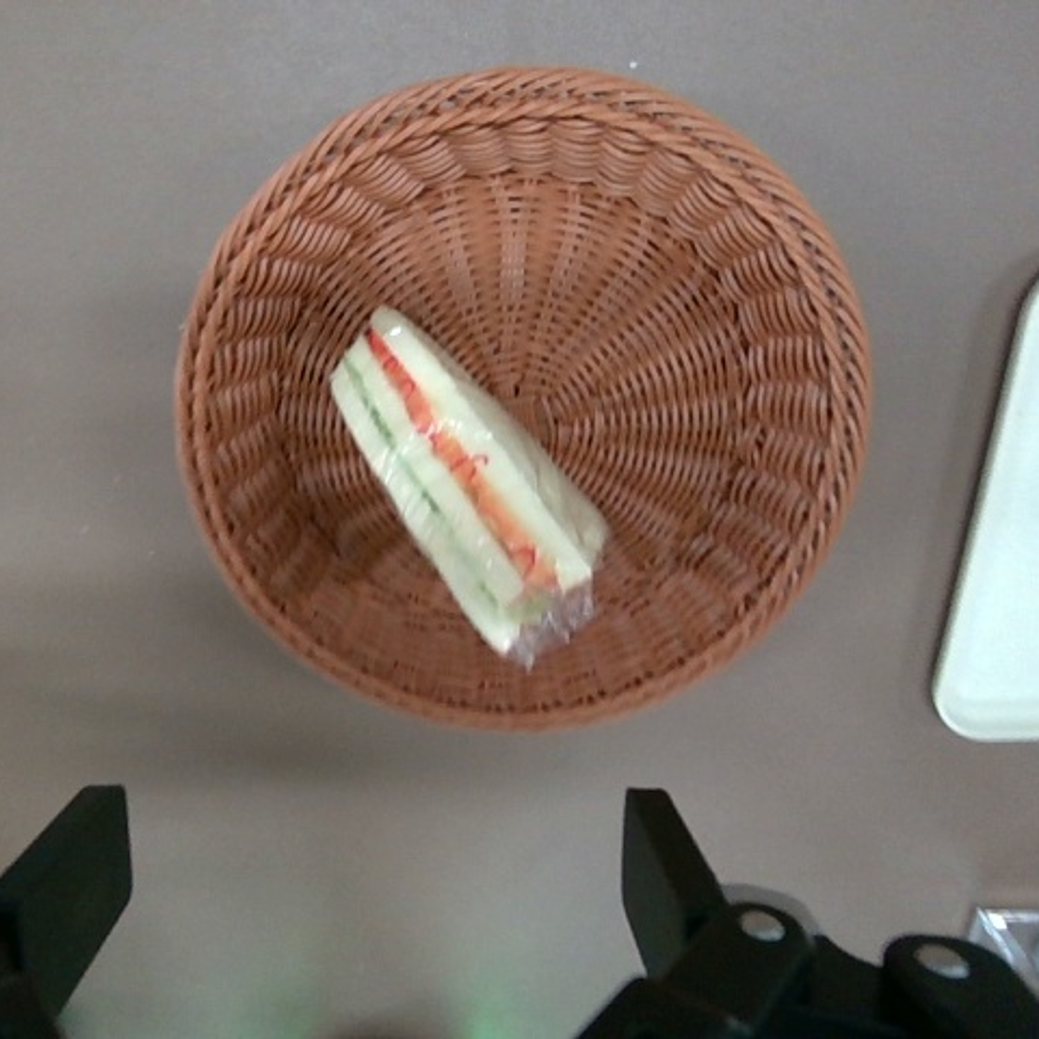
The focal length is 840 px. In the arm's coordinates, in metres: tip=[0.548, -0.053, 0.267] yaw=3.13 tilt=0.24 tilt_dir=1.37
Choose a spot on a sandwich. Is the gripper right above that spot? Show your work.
Sandwich: at (466, 485)
Spot straight below the gripper: (432, 485)
Offset right in the image ≈ 0.013 m
Offset up in the image ≈ 0.002 m
Image right, in the arm's axes = (cos(yaw), sin(yaw)) = (cos(3.13), sin(3.13)) = (-1.000, 0.012)
Image up, in the arm's axes = (-sin(yaw), cos(yaw)) = (-0.012, -1.000)
Move = offset right × image right + offset up × image up = 0.013 × (-1.000, 0.012) + 0.002 × (-0.012, -1.000) = (-0.013, -0.002) m
Goal = tip + move = (0.548, -0.053) + (-0.013, -0.002) = (0.535, -0.055) m
Length of the move = √((-0.013)² + (-0.002)²) = 0.013 m
Lined up (within 0.02 m)? 0.013 < 0.02, so yes
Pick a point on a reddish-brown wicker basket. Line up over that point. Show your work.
Reddish-brown wicker basket: at (721, 325)
Spot straight below the gripper: (432, 485)
Offset right in the image ≈ 0.125 m
Offset up in the image ≈ 0.050 m
Image right, in the arm's axes = (cos(yaw), sin(yaw)) = (cos(3.13), sin(3.13)) = (-1.000, 0.012)
Image up, in the arm's axes = (-sin(yaw), cos(yaw)) = (-0.012, -1.000)
Move = offset right × image right + offset up × image up = 0.125 × (-1.000, 0.012) + 0.050 × (-0.012, -1.000) = (-0.126, -0.049) m
Goal = tip + move = (0.548, -0.053) + (-0.126, -0.049) = (0.422, -0.102) m
Length of the move = √((-0.126)² + (-0.049)²) = 0.135 m
Already lined up (within 0.02 m)? 0.135 ≥ 0.02, so no
